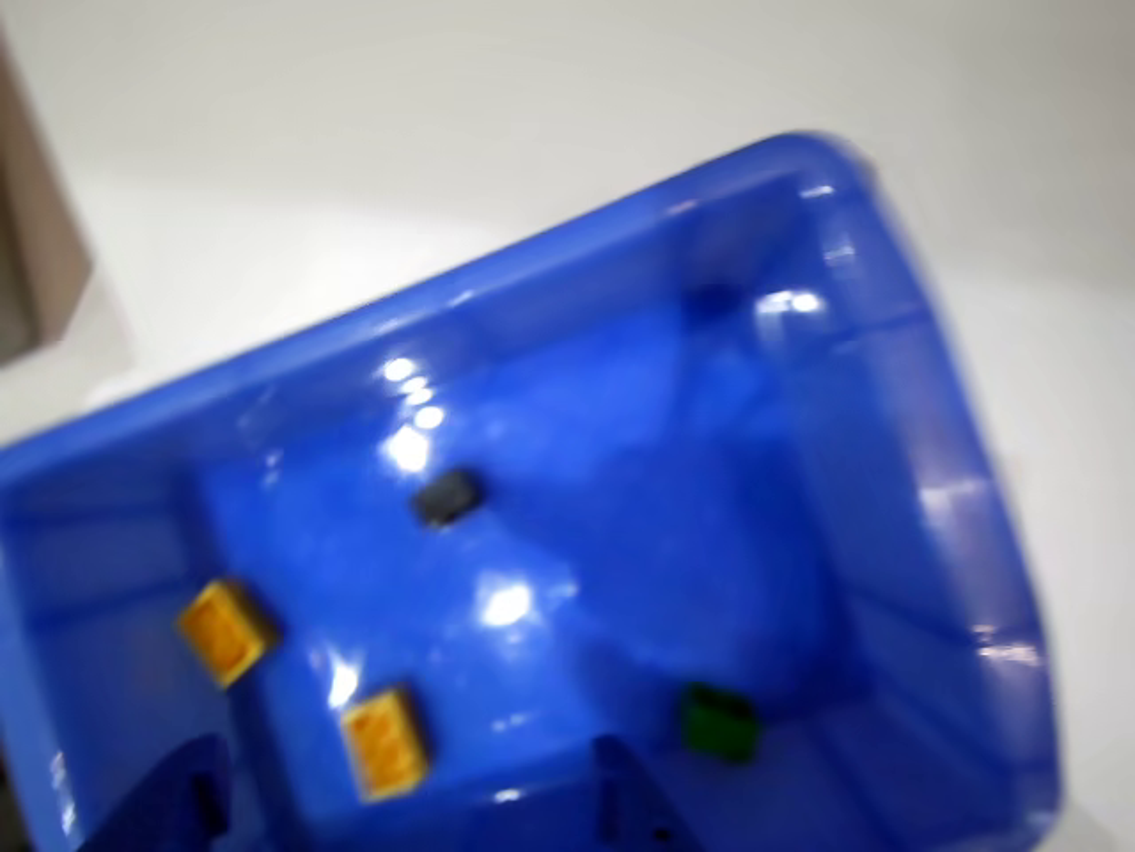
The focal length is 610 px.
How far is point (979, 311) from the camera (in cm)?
17.0
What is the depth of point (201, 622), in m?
0.184
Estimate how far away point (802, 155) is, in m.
0.115
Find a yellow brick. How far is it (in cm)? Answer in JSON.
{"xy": [231, 634], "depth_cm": 18.4}
